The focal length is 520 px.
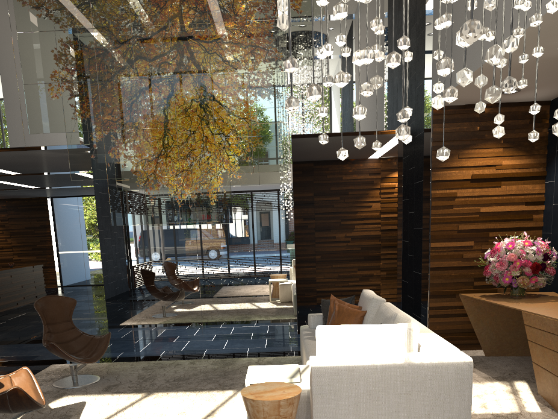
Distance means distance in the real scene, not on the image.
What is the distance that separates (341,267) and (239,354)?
4.50 meters

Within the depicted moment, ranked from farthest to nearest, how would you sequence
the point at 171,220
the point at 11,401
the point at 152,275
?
the point at 152,275
the point at 171,220
the point at 11,401

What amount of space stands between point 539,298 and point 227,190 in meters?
4.24

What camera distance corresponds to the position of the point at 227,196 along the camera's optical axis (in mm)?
7546

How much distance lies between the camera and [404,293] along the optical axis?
7.30 m

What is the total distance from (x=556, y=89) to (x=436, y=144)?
4.05 ft

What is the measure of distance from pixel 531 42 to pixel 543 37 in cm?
10

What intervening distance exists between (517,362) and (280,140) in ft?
12.3

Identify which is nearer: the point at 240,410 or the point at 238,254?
the point at 240,410

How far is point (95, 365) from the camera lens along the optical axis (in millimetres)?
5976

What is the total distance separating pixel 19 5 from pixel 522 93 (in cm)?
572

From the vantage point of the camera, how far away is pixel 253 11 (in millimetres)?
6697

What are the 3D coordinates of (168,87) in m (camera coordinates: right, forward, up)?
(-1.32, 6.67, 1.41)

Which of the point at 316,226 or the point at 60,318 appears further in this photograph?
the point at 316,226

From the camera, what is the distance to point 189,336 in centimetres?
747

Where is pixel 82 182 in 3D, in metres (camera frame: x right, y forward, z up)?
(-4.66, 12.74, 0.60)

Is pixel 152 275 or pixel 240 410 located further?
pixel 152 275

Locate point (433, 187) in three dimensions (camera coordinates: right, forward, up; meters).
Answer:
(1.76, 6.16, 0.23)

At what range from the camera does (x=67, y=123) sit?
6662 millimetres

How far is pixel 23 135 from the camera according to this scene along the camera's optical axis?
7.59 metres

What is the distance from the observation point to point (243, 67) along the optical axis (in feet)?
21.9

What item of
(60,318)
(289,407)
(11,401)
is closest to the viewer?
(289,407)

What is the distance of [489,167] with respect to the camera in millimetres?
6171
